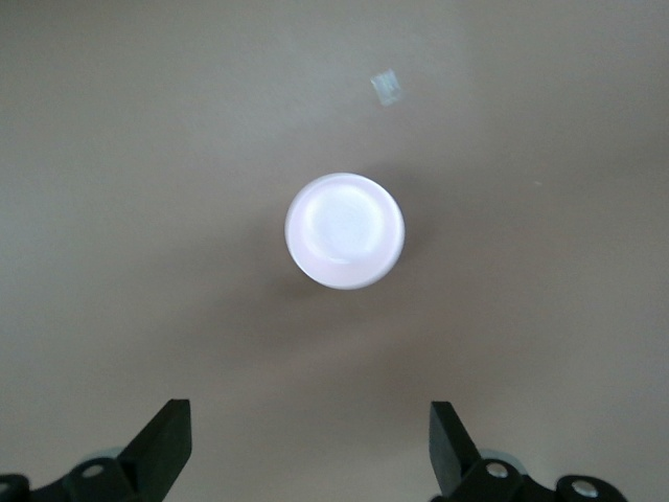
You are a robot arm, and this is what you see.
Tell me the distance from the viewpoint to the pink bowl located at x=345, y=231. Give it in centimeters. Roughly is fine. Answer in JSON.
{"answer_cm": 46}
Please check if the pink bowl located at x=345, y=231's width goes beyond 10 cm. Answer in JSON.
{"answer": true}
